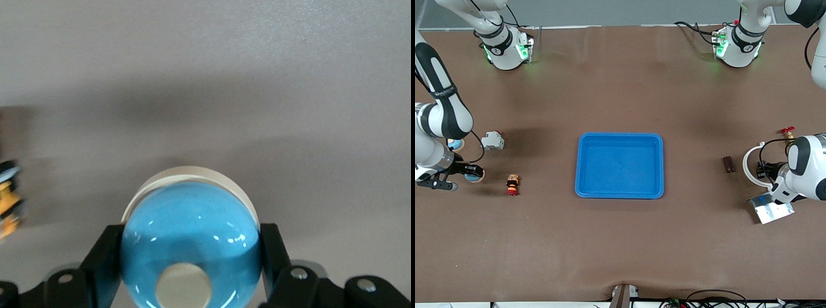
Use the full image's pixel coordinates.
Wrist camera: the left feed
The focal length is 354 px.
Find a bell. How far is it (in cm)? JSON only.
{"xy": [189, 250], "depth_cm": 12.6}
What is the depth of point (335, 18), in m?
0.198
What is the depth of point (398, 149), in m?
0.208
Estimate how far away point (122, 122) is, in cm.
21.3
